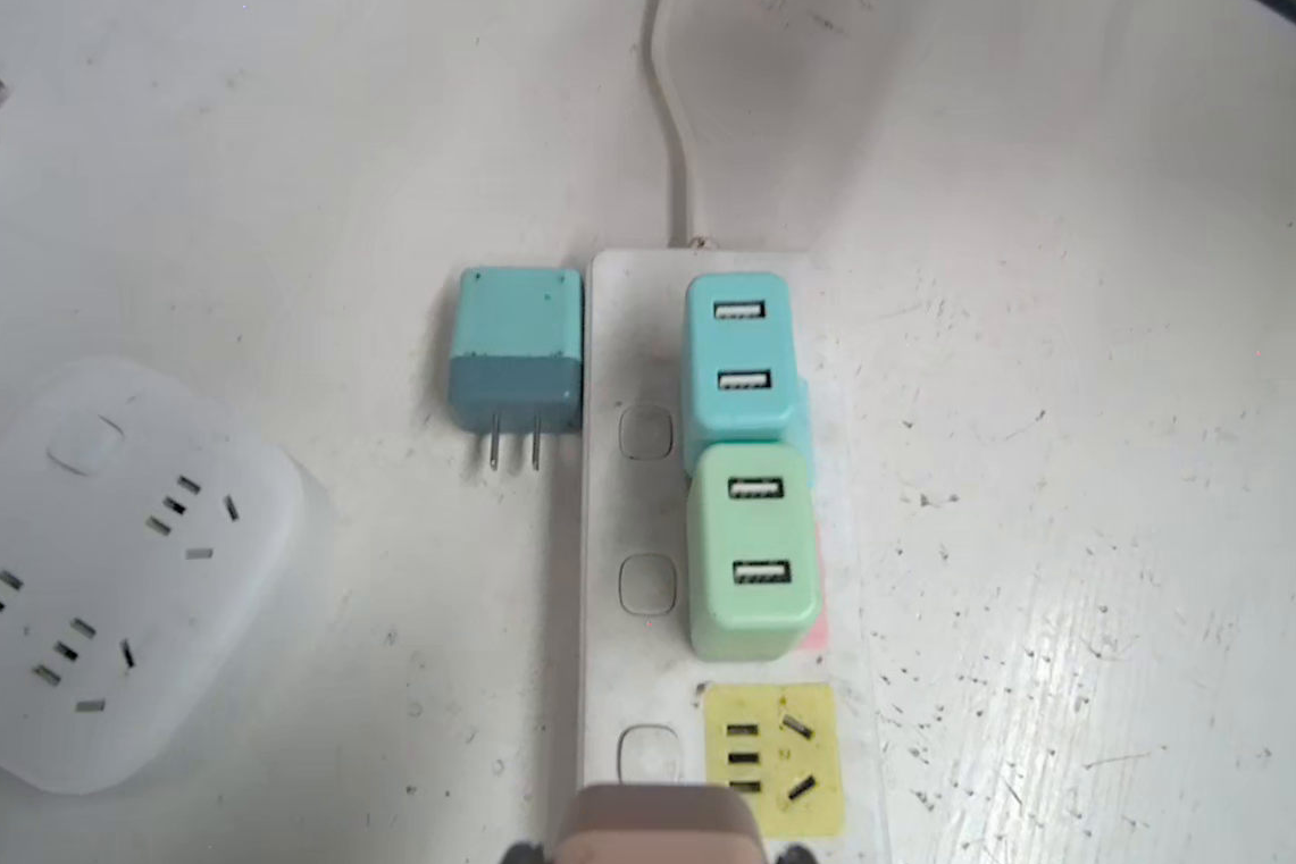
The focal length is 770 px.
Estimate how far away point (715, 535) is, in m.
0.167
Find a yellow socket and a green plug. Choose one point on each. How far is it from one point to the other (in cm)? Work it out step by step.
Yellow socket: at (777, 757), depth ≈ 19.4 cm
Green plug: at (754, 553), depth ≈ 16.6 cm
Gap across the image ≈ 5.3 cm
Depth gap = 19.4 − 16.6 = 2.8 cm
Distance = √(gap across the image² + depth gap²) = √(5.3² + 2.8²) = 6.0 cm
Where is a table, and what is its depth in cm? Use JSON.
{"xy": [1106, 604], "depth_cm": 24.1}
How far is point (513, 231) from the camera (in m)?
0.281
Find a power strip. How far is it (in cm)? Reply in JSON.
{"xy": [607, 508], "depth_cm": 21.5}
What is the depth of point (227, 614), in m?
0.202
